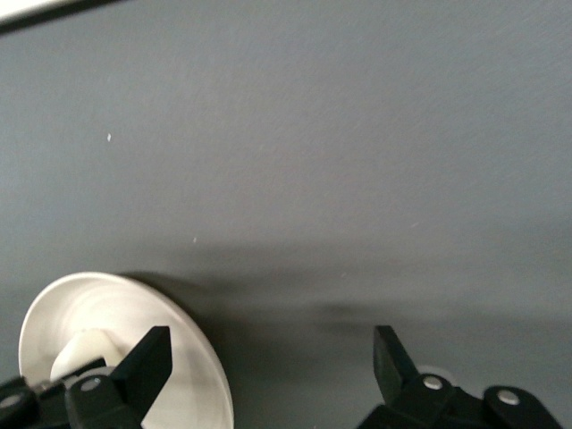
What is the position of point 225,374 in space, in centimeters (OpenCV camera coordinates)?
(-4.8, 12.2, 26.4)

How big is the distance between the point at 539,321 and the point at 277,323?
159mm

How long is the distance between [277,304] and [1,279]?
27.0 centimetres

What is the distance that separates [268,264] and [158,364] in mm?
111

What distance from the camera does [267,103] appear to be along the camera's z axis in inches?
8.62

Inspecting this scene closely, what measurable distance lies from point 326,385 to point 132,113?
0.238 metres

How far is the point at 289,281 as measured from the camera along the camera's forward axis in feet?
0.773

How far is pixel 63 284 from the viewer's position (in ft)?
0.847

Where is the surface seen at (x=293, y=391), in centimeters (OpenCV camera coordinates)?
(0.4, 12.8, 24.9)

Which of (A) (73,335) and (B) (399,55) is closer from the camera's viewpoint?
(B) (399,55)

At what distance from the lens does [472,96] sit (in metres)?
0.186

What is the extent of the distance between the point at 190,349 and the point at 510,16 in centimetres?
29.1

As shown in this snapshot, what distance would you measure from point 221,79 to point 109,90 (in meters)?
0.091

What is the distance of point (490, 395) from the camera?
0.097 meters

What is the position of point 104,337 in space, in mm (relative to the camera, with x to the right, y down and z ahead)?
(-151, 99, 281)

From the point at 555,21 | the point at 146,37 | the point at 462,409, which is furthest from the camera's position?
the point at 146,37

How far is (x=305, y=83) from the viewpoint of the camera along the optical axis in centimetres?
21.0

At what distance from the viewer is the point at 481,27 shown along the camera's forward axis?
0.180 m

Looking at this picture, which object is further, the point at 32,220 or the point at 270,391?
the point at 32,220

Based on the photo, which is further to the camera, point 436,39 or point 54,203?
point 54,203

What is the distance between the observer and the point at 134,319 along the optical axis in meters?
0.273

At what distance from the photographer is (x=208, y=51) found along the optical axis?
0.224m

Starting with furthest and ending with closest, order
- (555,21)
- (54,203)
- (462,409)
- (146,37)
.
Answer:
(54,203)
(146,37)
(555,21)
(462,409)
